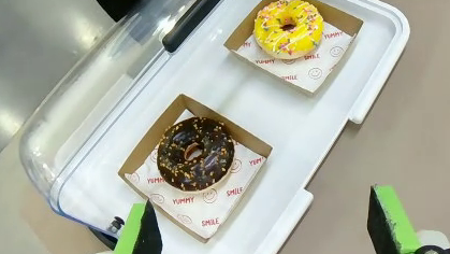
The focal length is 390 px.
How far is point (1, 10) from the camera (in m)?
2.194
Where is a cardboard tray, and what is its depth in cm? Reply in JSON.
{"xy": [343, 19], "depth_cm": 51.8}
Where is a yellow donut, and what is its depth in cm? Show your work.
Pixel: (288, 27)
Endpoints: (255, 29), (322, 29)
Size in pixels = 322 − 255 = 67 px
Physical size ≈ 9.0 cm
Distance = focal length × physical size / size in pixels = 390 × 9.0 / 67 = 52.4 cm
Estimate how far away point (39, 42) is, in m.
1.958
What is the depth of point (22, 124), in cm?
168.5
